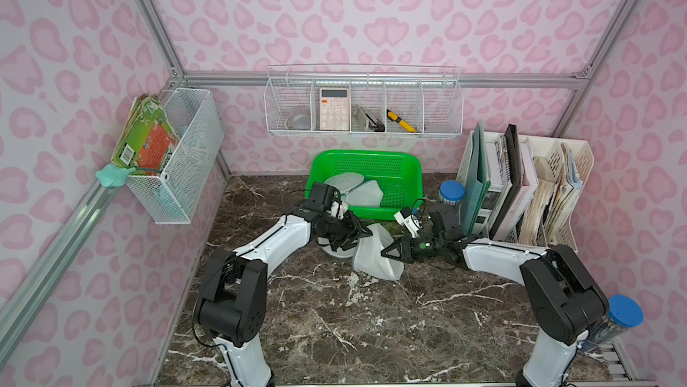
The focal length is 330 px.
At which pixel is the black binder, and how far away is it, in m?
(511, 140), 0.875 m
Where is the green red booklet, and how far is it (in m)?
(149, 135), 0.745 m
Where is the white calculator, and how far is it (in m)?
(334, 111), 0.969 m
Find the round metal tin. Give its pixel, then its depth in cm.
(300, 122), 97.4 cm
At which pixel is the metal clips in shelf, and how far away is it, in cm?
(377, 126), 93.0 cm
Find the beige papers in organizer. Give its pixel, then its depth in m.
(552, 199), 0.887 m
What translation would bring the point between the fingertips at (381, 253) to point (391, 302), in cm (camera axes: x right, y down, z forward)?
2.9, 14.0, 2.2
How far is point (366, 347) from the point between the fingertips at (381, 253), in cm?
24.2
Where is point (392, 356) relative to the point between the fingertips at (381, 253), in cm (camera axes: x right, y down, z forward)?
2.4, 24.9, -6.4
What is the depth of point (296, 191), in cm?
118.4
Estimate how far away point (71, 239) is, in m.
0.582
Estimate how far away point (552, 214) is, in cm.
91.4
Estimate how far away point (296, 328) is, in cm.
87.0
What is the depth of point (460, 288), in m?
0.938
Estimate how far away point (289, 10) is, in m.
0.847
